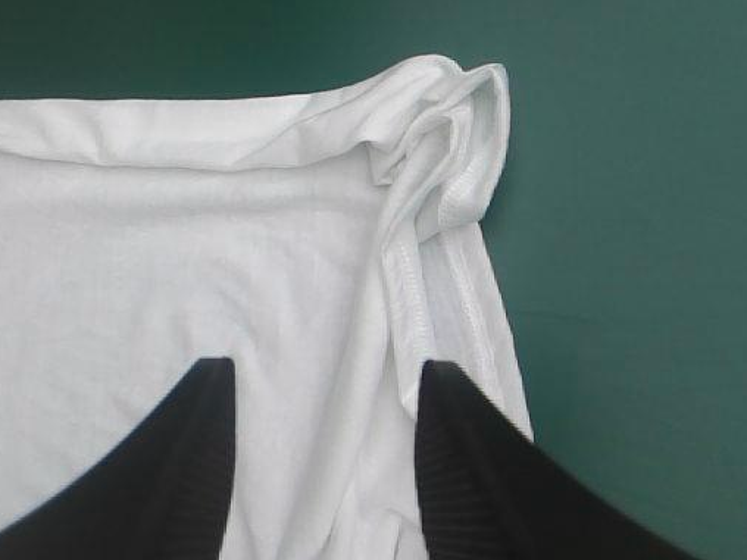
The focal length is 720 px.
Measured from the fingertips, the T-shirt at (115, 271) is 28.6 cm away.
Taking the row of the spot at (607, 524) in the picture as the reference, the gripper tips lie above it.
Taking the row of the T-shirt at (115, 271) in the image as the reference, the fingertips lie below it.
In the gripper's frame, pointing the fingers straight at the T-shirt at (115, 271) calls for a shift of 10.9 cm to the left and 8.9 cm down.
